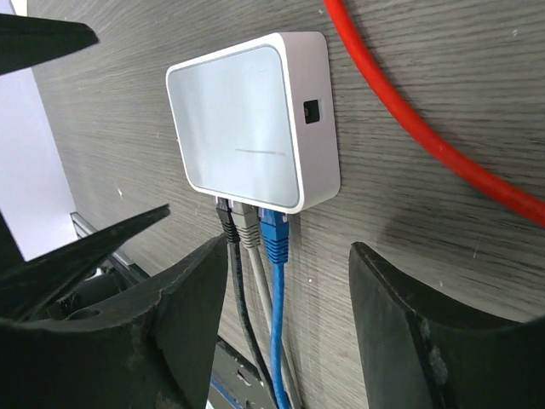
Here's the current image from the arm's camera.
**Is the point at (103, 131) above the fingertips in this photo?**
yes

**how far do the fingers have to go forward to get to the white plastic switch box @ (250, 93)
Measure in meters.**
0.05

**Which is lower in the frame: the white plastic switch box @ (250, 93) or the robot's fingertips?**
the robot's fingertips

